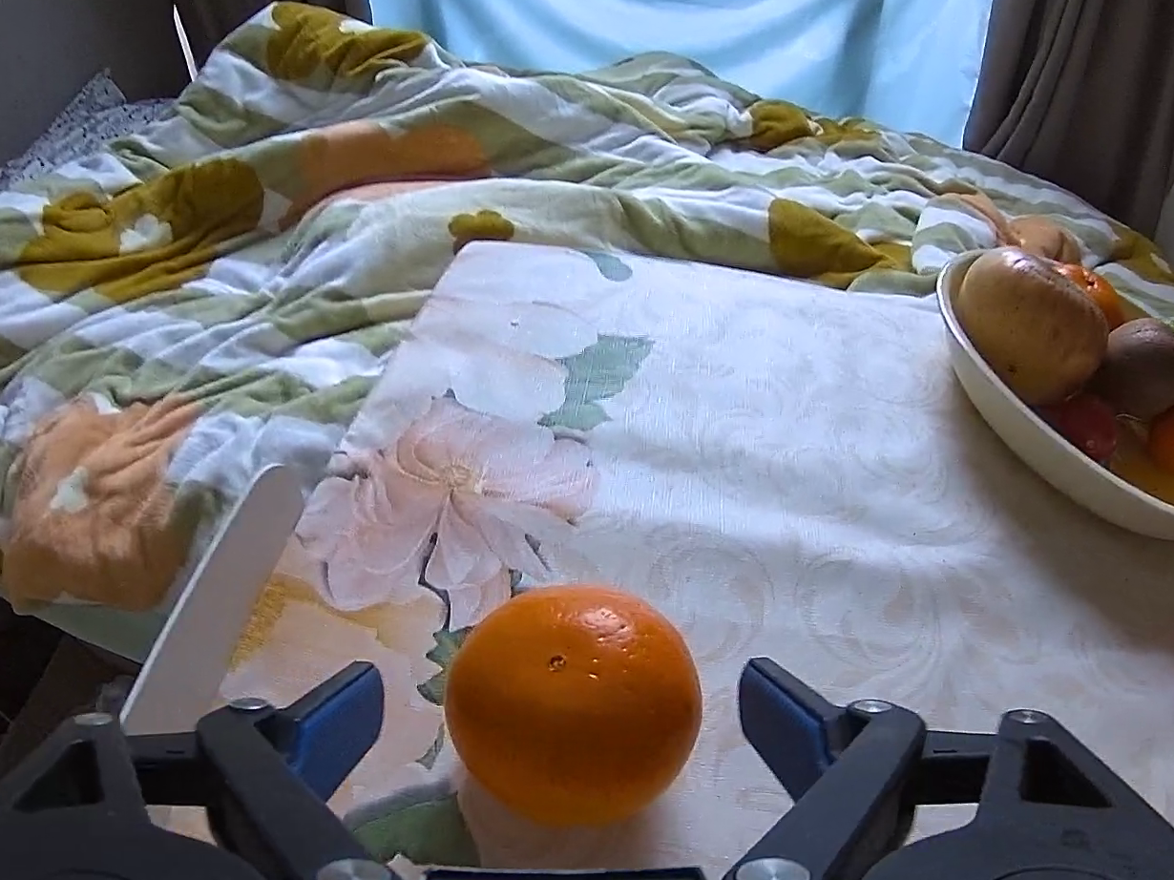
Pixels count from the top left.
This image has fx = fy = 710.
Prompt: Estimate the big orange's real width, not how big it looks in the image.
A) 3.8 centimetres B) 5.7 centimetres
Response: B

Prompt: Identify whichever of the bowl and the big orange lies farther from the camera.
A) the big orange B) the bowl
Response: B

Prompt: Estimate the camera's range to the tablecloth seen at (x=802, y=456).
A) 24.8 centimetres B) 15.5 centimetres
Response: A

Prompt: Judging from the image, how far is the bowl seen at (x=1002, y=408) from the tablecloth?
A) 12.1 centimetres B) 17.4 centimetres C) 8.5 centimetres D) 24.9 centimetres
Response: C

